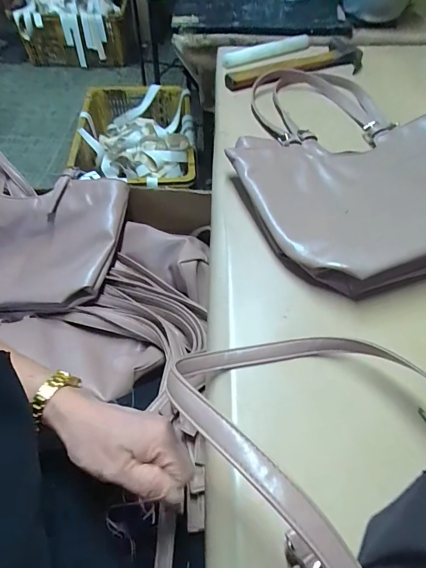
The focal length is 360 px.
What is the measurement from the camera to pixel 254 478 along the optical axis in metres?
0.21

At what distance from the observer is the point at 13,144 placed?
82.53 inches

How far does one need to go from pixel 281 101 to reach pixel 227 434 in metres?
0.70

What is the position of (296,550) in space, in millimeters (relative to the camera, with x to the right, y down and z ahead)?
(62, 196, 263)

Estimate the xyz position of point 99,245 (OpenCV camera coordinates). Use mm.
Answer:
(-209, -71, 659)

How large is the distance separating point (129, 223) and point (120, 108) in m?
1.47

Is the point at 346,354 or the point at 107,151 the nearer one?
the point at 346,354

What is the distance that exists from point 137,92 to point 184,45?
0.80m

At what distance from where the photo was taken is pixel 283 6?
1.19 m

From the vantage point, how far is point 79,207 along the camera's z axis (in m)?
0.70

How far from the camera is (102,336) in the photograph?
0.62 meters

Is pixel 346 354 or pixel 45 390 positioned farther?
pixel 346 354

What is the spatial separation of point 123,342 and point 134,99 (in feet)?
5.37

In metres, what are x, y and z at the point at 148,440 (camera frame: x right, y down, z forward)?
(-0.052, 0.126, 0.287)

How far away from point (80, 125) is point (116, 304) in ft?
3.99

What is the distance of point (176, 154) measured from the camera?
140.6cm

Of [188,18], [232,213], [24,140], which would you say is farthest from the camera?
[24,140]

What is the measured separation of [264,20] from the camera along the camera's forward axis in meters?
1.18

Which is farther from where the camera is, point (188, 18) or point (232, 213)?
point (188, 18)

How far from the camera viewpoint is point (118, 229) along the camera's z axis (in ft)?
2.23

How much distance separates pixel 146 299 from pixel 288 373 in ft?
1.11

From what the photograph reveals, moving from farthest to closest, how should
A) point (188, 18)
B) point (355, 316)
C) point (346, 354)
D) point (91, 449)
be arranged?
point (188, 18) > point (355, 316) > point (346, 354) > point (91, 449)

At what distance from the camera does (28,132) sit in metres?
2.08
